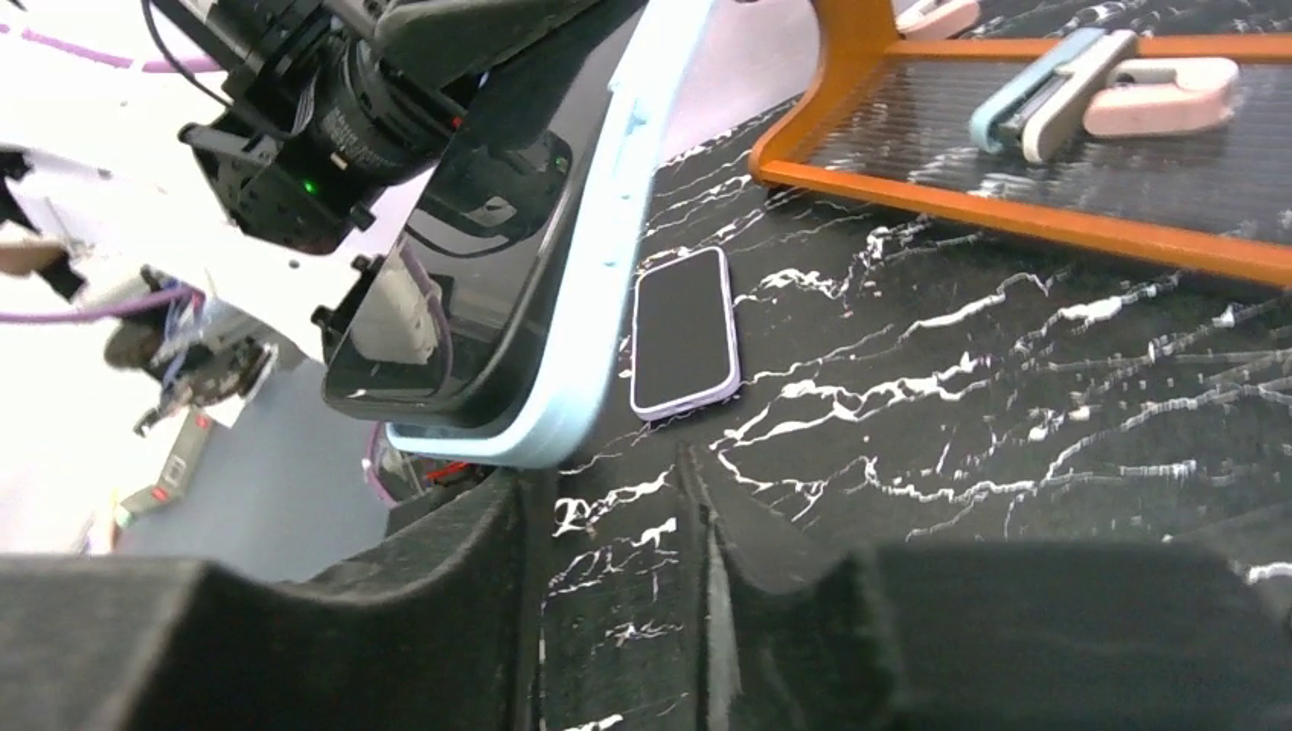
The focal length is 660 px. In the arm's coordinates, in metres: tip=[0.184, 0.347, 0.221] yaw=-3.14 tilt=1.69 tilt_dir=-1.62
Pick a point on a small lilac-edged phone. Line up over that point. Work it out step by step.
Small lilac-edged phone: at (683, 329)
Spot straight below the gripper: (612, 450)
Offset right in the picture ≈ -0.047 m (as if seen from straight overhead; perspective puts the point's pixel right of the landing spot)
Offset up in the picture ≈ 0.268 m
Picture right, in the arm's axes = (cos(yaw), sin(yaw)) = (cos(-3.14), sin(-3.14)) = (-1.000, -0.002)
Picture up, in the arm's axes = (-sin(yaw), cos(yaw)) = (0.002, -1.000)
Move = offset right × picture right + offset up × picture up = -0.047 × (-1.000, -0.002) + 0.268 × (0.002, -1.000) = (0.048, -0.268) m
Target = tip + move = (0.184, 0.347) + (0.048, -0.268) = (0.232, 0.079) m
Distance to move = √(0.048² + (-0.268)²) = 0.272 m
Lined up before the move (within 0.02 m)? 0.272 ≥ 0.02, so no
